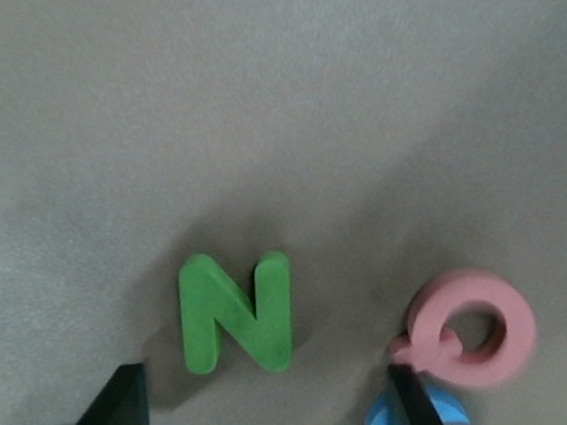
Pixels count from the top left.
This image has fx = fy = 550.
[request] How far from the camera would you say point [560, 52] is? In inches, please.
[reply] 5.5
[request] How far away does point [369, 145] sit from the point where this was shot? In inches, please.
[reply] 5.8
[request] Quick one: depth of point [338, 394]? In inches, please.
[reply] 6.4
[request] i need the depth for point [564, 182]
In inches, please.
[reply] 5.8
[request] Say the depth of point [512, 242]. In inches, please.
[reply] 6.0
